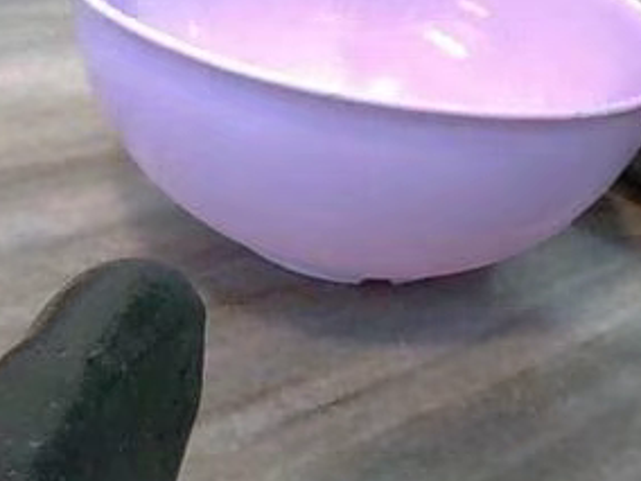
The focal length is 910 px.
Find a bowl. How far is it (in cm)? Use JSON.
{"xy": [475, 141], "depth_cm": 16.4}
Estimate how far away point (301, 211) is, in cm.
17.8
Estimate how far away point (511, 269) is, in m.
0.24
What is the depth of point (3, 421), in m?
0.07
